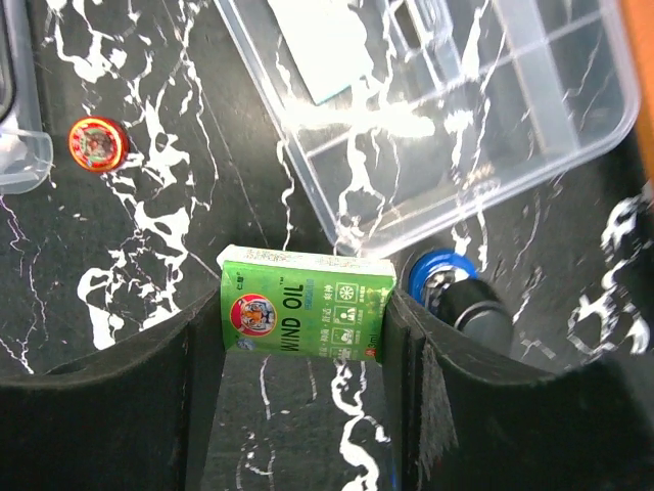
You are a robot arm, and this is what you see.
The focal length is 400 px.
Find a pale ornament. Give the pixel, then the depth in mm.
not in view
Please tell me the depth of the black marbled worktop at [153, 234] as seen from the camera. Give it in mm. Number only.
206
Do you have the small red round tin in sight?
yes
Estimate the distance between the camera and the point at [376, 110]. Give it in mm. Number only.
199
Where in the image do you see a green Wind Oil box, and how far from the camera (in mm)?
[307, 297], 129mm
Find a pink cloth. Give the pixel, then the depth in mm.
not in frame
